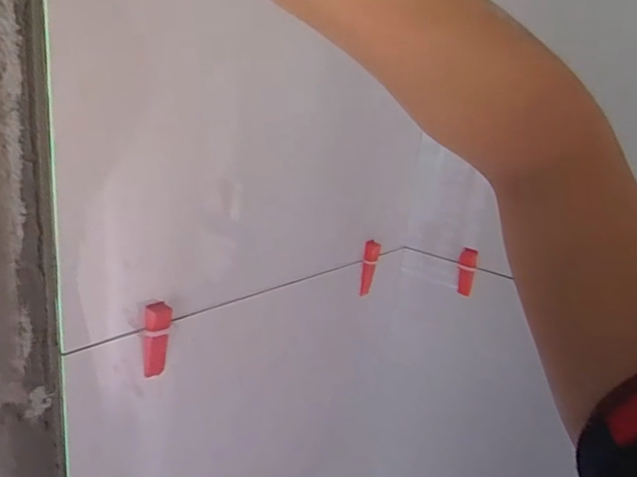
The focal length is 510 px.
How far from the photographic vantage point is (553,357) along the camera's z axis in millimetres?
295

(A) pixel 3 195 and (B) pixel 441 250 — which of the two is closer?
(A) pixel 3 195

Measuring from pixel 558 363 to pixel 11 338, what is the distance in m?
0.378

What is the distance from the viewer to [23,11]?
33.4 cm

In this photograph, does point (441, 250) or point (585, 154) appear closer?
point (585, 154)

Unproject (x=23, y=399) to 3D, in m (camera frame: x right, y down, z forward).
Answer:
(-0.230, 0.125, 0.394)

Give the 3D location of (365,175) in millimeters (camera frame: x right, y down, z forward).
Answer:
(69, -93, 746)

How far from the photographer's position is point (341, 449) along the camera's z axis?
88.1 cm

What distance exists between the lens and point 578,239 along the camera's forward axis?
304mm

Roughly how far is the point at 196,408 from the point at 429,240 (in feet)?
1.667

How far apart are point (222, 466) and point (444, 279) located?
1.712 ft

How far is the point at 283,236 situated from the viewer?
0.829 metres

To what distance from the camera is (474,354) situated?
74.7cm

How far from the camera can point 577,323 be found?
295mm

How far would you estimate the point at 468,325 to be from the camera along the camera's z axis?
28.96 inches

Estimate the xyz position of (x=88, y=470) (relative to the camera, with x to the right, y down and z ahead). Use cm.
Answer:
(-38.5, 39.0, 84.9)

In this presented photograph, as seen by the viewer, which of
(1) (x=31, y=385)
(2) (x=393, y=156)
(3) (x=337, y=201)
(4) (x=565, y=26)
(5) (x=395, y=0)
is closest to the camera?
(5) (x=395, y=0)

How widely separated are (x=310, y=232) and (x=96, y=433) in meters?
0.495

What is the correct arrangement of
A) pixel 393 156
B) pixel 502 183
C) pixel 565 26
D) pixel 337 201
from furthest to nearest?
pixel 337 201 → pixel 393 156 → pixel 565 26 → pixel 502 183

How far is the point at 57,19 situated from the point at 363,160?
16.70 inches

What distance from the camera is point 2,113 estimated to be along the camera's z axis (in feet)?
1.116

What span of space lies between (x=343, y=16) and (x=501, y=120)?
115 mm

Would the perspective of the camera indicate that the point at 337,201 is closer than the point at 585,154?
No
